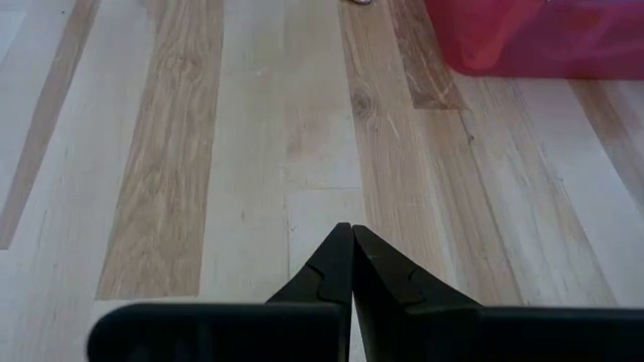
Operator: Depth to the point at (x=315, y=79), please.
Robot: Approximately 22.7 centimetres.
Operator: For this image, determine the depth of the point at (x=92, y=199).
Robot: Approximately 17.2 centimetres.
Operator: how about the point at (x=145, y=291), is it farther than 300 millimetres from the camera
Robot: No.
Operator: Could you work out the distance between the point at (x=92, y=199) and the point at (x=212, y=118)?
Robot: Approximately 7.9 centimetres.
